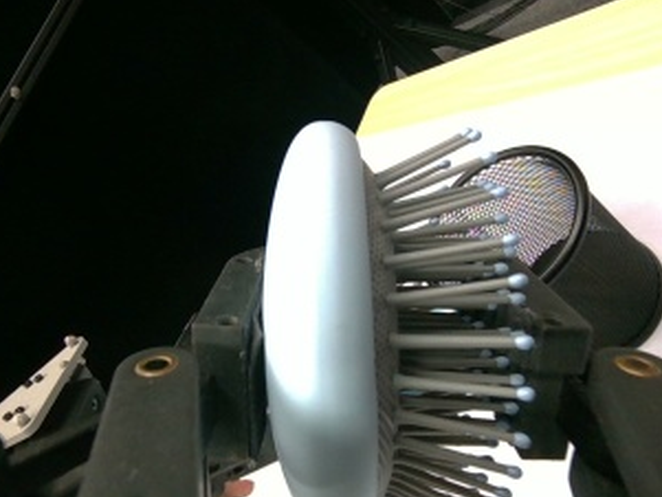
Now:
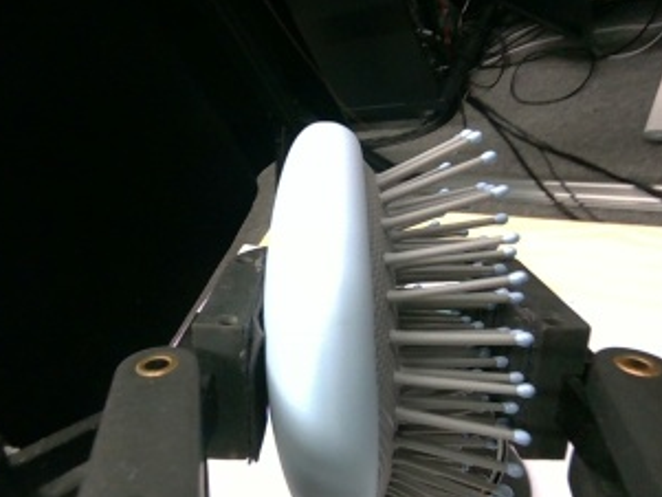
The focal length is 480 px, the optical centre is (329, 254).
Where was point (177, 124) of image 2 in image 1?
[275, 70]
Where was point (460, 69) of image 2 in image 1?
out of view
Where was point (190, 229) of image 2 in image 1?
hidden
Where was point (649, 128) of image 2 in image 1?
out of view
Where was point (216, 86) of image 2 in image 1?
[303, 21]
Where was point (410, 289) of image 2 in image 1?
moved
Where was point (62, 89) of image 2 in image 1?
[167, 66]
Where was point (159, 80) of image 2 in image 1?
[247, 31]
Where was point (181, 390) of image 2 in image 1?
on the gripper
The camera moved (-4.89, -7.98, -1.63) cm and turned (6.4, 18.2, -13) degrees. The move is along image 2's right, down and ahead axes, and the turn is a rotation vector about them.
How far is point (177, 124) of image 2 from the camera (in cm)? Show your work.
In image 1: (275, 70)
Lens distortion: small
Corrected for the turn = (275, 70) rotated by (-6.4, -18.2, 13) degrees = (156, 93)
Parallax in y = 93 - 124 = -31 px
Pixels from centre = 93 - 254 = -161 px
Depth = (focal length * move down - pixels from centre * move ahead) / parallax = (480 * (-7.98) - (-161) * (-1.63)) / (-31) = (-3830.4 - 262.43) / (-31) = -4092.83 / (-31) = 132.0 cm
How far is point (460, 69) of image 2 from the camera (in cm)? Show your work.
In image 1: out of view, so can't triangulate
Depth by eye ~ 165.4 cm
